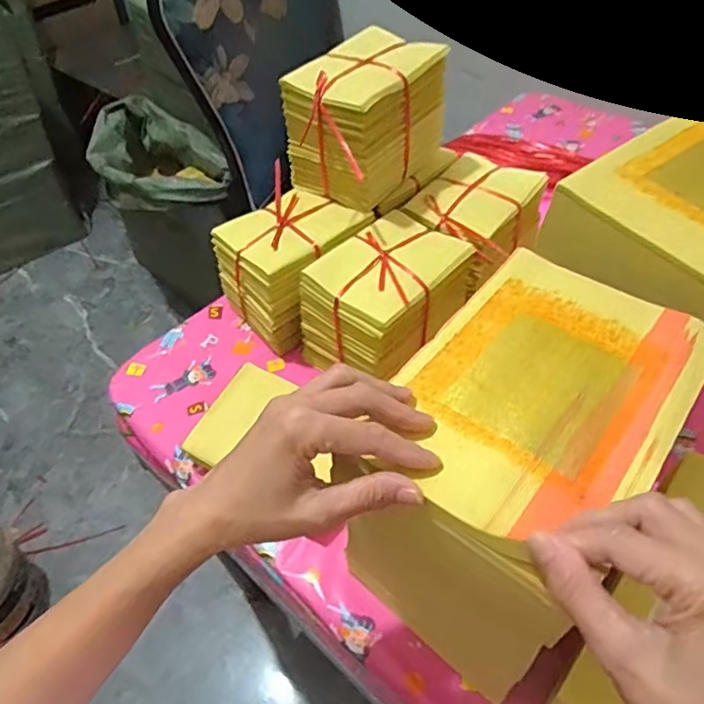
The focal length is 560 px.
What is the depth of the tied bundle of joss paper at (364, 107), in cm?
65.2
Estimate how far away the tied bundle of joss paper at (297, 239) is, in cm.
68.6
